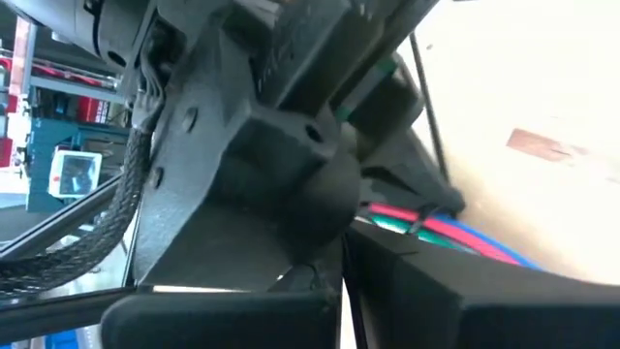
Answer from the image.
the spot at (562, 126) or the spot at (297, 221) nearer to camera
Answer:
the spot at (297, 221)
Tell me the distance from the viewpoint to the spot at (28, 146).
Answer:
approximately 173.4 centimeters
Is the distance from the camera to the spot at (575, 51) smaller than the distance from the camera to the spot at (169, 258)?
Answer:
no
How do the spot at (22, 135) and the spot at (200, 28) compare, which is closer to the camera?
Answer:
the spot at (200, 28)
